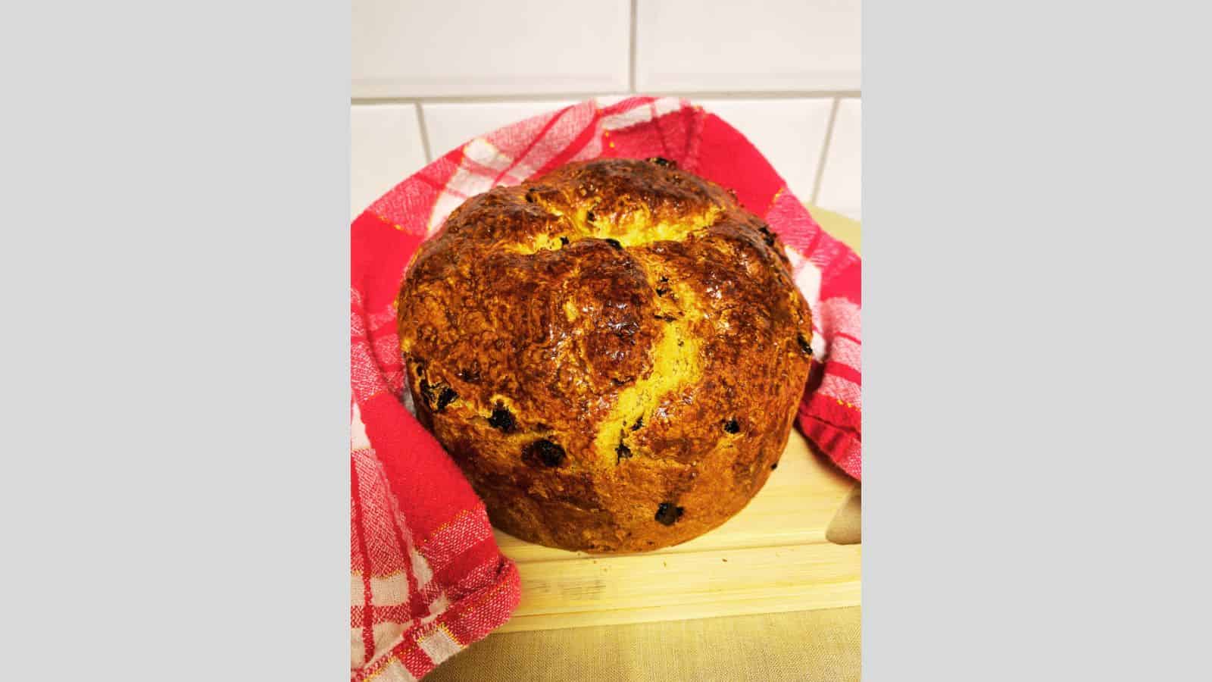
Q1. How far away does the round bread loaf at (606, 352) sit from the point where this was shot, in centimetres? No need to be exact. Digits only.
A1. 40

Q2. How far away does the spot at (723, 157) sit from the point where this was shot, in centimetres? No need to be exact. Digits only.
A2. 59

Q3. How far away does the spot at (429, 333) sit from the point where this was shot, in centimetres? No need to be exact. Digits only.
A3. 43

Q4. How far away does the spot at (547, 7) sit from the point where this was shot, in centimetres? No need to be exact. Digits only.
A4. 49

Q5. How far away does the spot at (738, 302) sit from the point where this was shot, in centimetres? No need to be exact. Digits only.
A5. 42

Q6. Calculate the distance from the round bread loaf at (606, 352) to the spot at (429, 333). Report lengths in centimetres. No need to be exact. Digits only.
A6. 9

